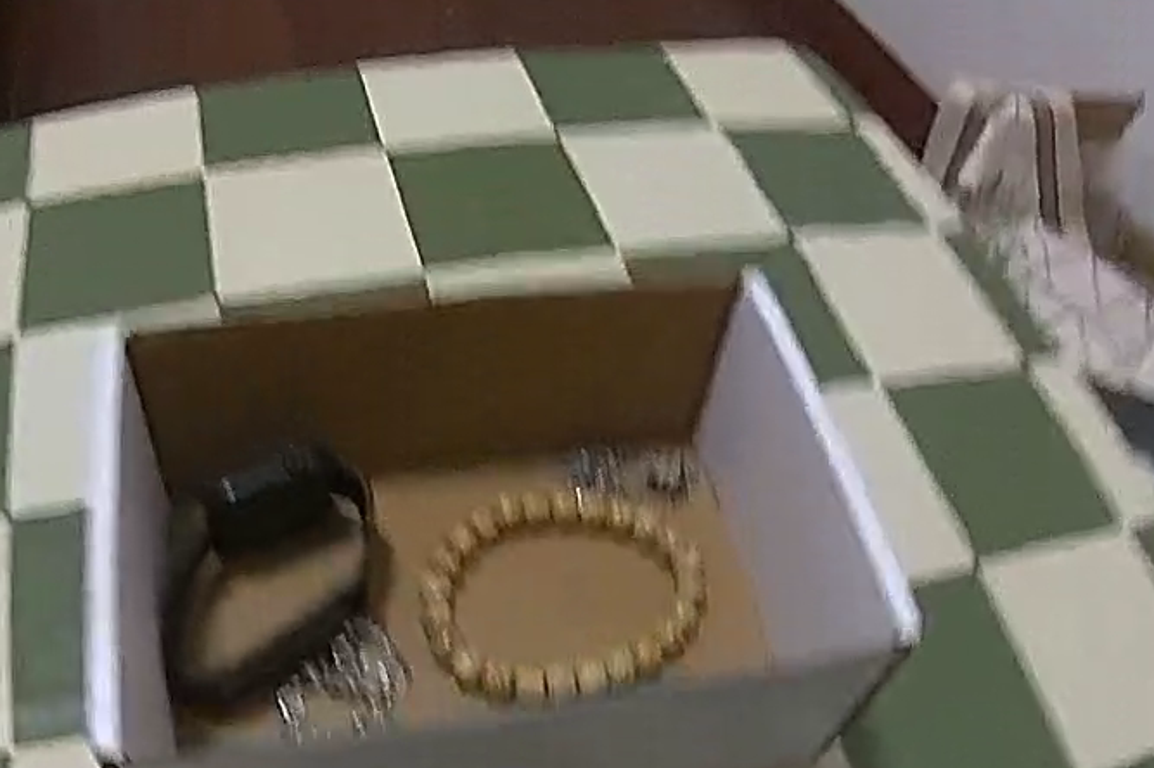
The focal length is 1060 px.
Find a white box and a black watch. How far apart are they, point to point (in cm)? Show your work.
White box: at (822, 568), depth ≈ 26.4 cm
Black watch: at (284, 499), depth ≈ 29.3 cm
Offset across the image ≈ 14.4 cm
Depth offset = 29.3 − 26.4 = 2.9 cm
Total distance = √(offset across the image² + depth offset²) = √(14.4² + 2.9²) = 14.7 cm
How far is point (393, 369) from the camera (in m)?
0.295
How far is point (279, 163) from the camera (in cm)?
41.9
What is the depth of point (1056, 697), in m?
0.295
